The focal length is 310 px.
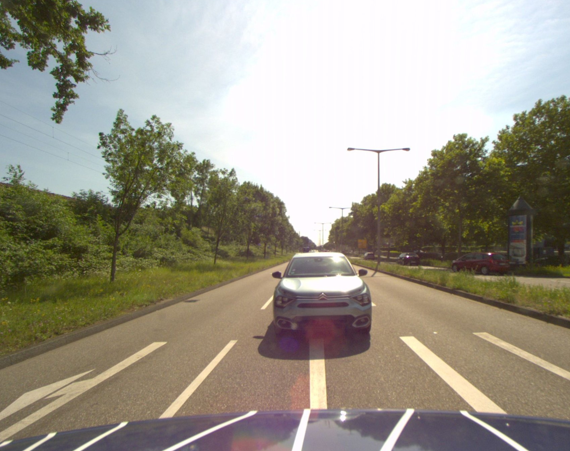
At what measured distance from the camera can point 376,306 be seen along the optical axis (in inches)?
342

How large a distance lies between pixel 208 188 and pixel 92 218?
2006cm

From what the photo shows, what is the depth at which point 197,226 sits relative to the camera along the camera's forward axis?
3989 cm

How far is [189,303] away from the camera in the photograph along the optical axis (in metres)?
10.8

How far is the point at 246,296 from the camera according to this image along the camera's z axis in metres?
11.7

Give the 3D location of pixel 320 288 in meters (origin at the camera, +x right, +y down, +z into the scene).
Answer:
(0.64, 1.13, 5.35)

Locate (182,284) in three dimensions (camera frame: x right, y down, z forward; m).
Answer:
(-4.47, 2.62, 13.56)

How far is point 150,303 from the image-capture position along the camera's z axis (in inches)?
362

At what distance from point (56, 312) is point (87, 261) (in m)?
8.19

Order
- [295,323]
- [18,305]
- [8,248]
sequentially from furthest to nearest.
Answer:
[8,248]
[18,305]
[295,323]

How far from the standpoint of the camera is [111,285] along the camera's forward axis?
13.7 metres

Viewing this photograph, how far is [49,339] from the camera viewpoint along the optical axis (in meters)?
5.73

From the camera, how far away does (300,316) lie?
485 centimetres

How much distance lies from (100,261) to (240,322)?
12.4 m

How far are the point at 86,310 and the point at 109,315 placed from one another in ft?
3.59

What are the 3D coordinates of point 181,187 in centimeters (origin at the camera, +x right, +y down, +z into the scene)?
(-489, -173, 1535)

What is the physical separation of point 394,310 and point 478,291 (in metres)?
2.94

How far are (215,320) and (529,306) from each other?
7565 millimetres

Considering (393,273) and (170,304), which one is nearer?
(170,304)

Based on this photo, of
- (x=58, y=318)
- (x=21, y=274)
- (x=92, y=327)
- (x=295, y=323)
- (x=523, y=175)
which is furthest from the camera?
(x=523, y=175)

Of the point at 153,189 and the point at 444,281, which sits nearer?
the point at 444,281

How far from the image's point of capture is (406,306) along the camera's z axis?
8418mm

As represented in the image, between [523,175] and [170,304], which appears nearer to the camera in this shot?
[170,304]
